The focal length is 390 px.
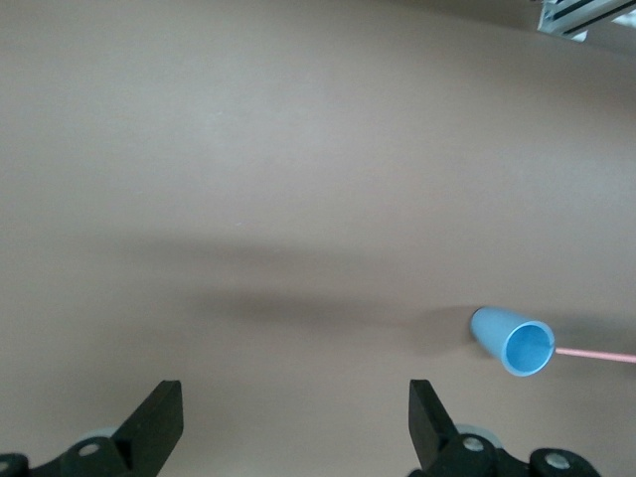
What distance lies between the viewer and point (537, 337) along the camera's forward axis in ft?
1.783

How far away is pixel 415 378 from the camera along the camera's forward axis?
24.43 inches

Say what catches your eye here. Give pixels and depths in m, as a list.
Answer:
- cup [517,343]: 0.572 m

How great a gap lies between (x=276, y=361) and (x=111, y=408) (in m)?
0.240

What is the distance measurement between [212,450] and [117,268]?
308mm

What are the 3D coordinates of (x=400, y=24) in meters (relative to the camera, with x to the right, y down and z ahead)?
(0.106, -0.291, 0.508)

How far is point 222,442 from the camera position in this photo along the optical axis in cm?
58.0

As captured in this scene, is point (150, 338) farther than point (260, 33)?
Yes

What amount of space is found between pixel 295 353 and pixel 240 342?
0.083 metres

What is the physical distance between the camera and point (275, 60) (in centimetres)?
49.1

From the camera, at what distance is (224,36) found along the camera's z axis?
47.5 centimetres

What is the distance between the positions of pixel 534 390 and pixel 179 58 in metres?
0.756

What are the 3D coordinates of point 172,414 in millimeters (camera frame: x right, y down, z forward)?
(-55, 64, 142)

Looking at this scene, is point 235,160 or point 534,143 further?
point 534,143

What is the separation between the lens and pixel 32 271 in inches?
19.37

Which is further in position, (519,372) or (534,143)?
(534,143)

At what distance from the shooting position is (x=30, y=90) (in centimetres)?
45.1

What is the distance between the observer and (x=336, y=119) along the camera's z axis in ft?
1.706
